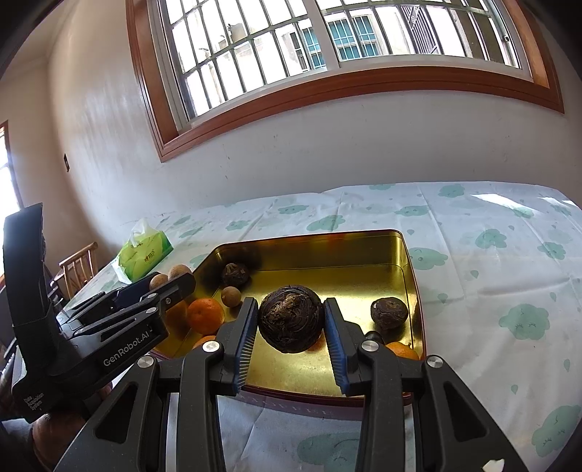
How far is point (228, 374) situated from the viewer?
67 millimetres

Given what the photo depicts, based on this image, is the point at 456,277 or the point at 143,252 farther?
the point at 143,252

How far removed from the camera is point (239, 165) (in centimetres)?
70.3

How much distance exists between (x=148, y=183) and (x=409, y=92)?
1.153 m

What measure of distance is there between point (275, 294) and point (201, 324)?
0.457 feet

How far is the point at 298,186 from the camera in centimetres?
66.8

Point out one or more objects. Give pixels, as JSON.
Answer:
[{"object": "dark water chestnut", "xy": [291, 319]}]

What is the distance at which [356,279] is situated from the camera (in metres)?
0.241

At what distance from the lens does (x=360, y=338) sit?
8.2cm

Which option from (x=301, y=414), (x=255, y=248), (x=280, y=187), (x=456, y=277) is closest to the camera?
(x=301, y=414)

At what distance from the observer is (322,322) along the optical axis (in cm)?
10.9

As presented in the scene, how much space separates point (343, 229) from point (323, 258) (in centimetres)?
10.2

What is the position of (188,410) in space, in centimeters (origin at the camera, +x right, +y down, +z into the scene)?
(-2.8, 4.5, 4.5)

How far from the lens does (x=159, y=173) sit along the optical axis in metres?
0.864

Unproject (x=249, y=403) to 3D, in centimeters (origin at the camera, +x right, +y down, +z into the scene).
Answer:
(-3.3, 12.6, 14.7)

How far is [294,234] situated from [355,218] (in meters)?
0.106

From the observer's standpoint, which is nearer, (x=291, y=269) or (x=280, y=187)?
(x=291, y=269)

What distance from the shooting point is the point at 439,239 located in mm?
255
